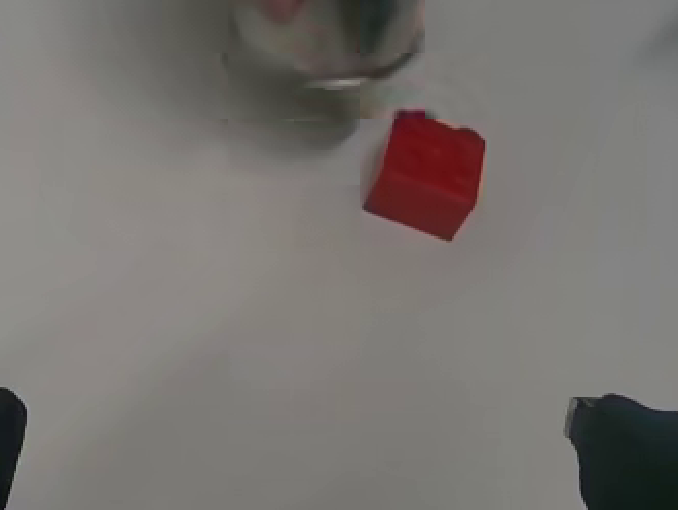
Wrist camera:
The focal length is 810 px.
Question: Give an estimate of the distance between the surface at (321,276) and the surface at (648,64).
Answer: 197 millimeters

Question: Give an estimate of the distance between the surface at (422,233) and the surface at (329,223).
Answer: 31 millimeters

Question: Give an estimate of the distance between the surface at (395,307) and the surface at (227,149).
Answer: 78 millimeters

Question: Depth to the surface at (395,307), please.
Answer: 255 millimeters

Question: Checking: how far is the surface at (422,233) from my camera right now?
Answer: 276 millimeters

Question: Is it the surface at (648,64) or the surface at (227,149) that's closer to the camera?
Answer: The surface at (227,149)

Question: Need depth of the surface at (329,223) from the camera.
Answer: 269 millimeters

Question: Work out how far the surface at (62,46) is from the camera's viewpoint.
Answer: 285 millimeters

